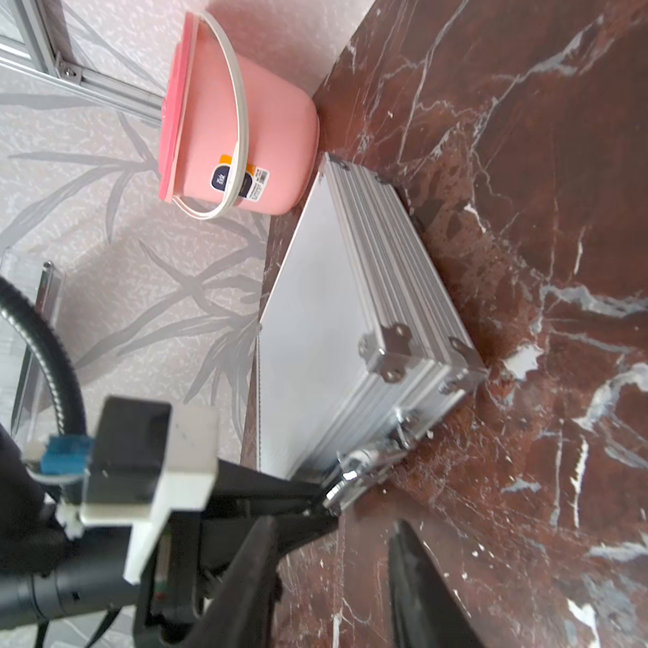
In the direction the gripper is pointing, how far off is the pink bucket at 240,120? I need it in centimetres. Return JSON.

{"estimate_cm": 41.6}

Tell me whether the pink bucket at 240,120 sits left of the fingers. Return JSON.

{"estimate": true}

